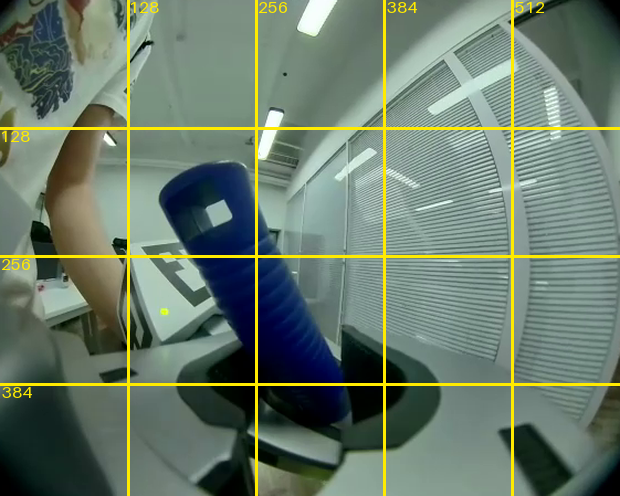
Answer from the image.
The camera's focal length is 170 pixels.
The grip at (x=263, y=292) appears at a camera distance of 0.2 ft.
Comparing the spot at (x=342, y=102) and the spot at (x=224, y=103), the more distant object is the spot at (x=224, y=103).
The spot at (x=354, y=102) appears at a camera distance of 4.9 ft.
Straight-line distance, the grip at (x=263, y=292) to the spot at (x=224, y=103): 11.6 ft.
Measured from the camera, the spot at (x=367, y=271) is 4.2 ft away.
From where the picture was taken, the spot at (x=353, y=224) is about 5.0 ft away.
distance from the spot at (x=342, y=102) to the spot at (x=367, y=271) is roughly 7.1 ft
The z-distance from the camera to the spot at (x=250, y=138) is 7.8 ft.
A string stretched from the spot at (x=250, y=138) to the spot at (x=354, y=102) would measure 5.8 ft.
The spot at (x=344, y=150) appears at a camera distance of 5.6 ft.
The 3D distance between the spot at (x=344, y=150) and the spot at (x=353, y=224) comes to 3.0 ft.
